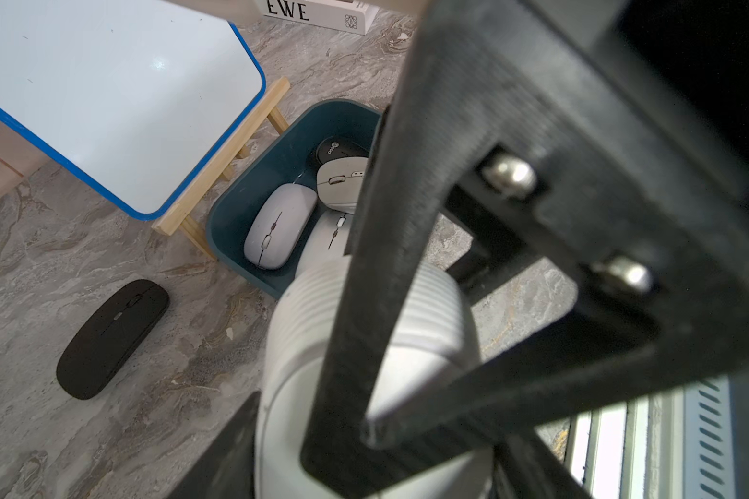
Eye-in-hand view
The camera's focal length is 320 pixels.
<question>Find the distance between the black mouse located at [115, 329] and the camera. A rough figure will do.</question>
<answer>317 millimetres.</answer>
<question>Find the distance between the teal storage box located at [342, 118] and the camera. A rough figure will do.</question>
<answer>426 millimetres.</answer>
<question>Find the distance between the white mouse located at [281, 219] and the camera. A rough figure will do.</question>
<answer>366 millimetres.</answer>
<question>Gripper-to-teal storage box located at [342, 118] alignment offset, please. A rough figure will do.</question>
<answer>43 millimetres to the left; 3 millimetres up.</answer>
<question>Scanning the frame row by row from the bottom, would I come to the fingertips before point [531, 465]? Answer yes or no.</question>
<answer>No.</answer>
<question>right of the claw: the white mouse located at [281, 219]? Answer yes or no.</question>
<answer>No.</answer>
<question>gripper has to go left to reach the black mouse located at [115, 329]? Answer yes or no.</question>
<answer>Yes.</answer>
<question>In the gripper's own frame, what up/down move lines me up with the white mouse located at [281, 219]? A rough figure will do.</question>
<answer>81 millimetres down.</answer>
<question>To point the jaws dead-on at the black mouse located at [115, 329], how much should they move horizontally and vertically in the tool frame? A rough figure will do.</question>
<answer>255 millimetres to the left; 148 millimetres down.</answer>
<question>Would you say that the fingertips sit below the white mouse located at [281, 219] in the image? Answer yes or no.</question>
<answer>Yes.</answer>
